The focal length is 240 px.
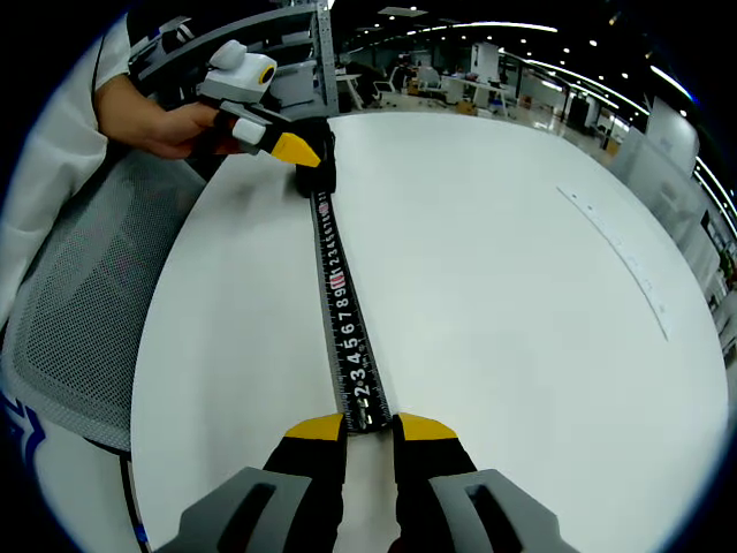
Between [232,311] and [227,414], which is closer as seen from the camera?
[227,414]

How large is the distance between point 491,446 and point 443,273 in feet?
0.42

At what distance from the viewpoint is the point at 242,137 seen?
15.7 cm

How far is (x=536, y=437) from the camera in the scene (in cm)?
10.8

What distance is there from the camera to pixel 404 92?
3.65m

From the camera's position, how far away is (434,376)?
0.455 feet

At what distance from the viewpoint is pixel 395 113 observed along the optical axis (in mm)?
531

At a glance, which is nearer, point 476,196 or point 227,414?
point 227,414

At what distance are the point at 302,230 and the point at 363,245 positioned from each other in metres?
0.06

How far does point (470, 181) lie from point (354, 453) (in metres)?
0.30

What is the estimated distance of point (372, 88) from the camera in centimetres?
331.3

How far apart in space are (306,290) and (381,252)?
0.220 feet

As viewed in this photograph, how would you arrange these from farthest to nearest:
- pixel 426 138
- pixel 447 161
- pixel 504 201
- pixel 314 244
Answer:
pixel 426 138
pixel 447 161
pixel 504 201
pixel 314 244

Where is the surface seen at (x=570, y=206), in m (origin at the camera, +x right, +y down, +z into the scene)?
(0.282, -0.121, 0.246)

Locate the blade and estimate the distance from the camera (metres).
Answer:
[343,312], 0.157 metres

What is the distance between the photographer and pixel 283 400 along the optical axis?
0.431ft

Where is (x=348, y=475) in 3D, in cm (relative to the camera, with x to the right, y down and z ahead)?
(-1.3, 10.0, 10.6)

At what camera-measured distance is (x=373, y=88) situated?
3.32 metres
